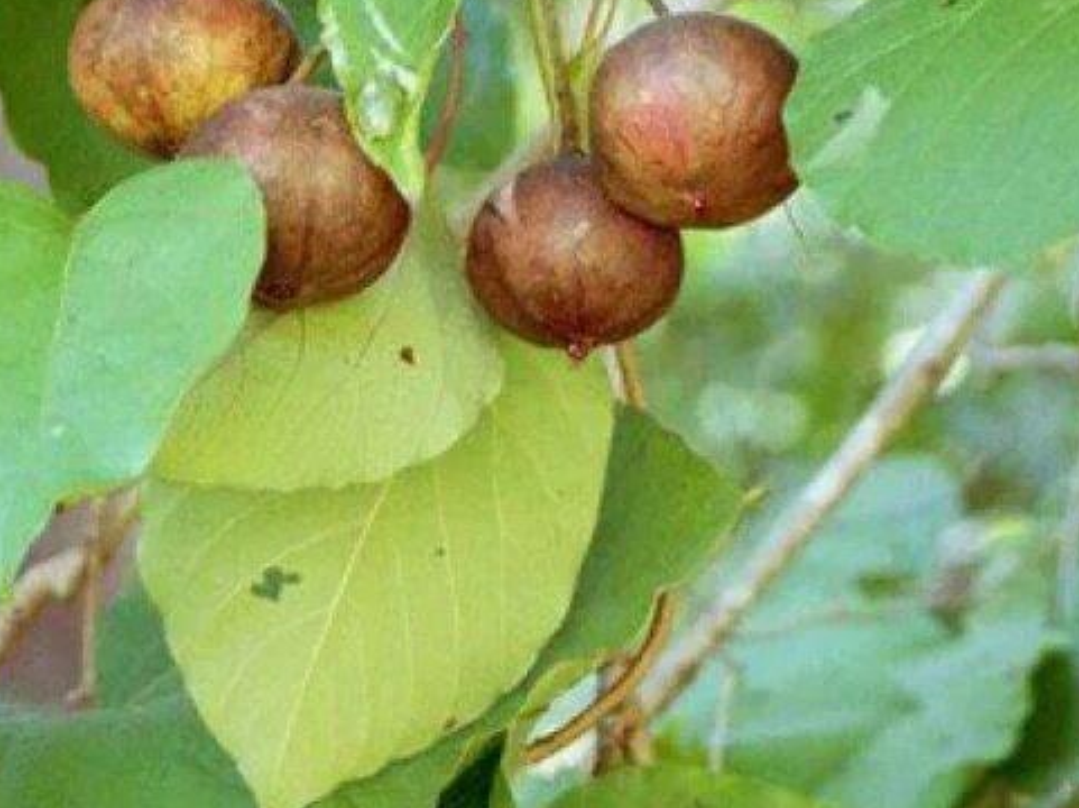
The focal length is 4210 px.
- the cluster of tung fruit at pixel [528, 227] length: 14.6 cm
